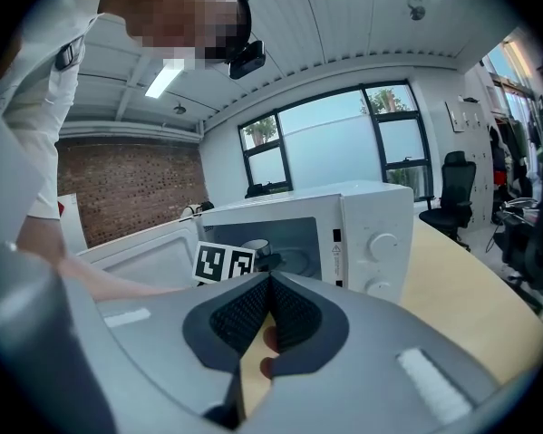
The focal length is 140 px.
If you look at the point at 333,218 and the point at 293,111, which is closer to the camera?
the point at 333,218

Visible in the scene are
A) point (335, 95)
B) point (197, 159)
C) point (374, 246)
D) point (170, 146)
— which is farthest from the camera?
point (197, 159)

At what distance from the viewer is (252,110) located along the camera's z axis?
2.276 meters

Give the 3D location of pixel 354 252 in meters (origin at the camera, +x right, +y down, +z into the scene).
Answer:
(0.116, 0.051, 0.172)

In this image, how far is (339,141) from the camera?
199.9cm

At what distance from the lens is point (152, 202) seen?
211.3cm

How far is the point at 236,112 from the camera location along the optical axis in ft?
7.441

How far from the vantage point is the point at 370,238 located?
15.8cm

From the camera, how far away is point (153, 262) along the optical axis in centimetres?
22.8

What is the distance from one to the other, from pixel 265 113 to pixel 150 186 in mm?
2627

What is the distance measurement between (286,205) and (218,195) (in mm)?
3259

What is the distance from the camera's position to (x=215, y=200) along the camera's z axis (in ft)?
10.663

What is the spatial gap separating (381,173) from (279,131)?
6.498 ft

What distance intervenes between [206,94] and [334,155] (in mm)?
2500

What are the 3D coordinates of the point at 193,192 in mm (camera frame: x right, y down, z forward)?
(-1815, -554, 2907)

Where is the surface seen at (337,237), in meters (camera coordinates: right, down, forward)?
(0.099, 0.032, 0.194)

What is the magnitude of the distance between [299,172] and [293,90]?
1.557 m

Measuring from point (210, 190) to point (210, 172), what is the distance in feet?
1.473

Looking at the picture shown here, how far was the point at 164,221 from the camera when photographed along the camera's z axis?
2.320 meters

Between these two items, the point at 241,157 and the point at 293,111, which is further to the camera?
the point at 241,157

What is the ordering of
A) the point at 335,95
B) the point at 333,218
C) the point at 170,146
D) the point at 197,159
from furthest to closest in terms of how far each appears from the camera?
the point at 197,159 → the point at 170,146 → the point at 335,95 → the point at 333,218

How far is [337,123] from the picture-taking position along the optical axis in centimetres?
191.1
